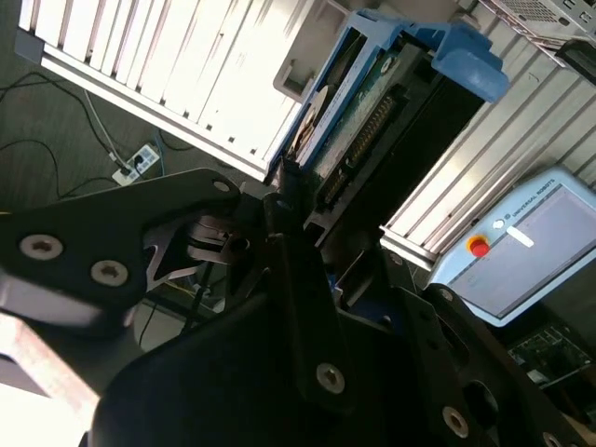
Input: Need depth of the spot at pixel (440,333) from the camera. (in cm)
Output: Depth: 9.1 cm.
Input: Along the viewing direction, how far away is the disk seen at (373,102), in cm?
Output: 11.6 cm from the camera.
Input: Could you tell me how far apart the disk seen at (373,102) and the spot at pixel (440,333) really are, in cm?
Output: Straight line: 7.1 cm.
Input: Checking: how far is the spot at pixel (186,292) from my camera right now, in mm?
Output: 1738 mm or so.
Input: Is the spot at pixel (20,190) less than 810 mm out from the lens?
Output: No.
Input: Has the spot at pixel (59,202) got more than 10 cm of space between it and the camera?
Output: No.
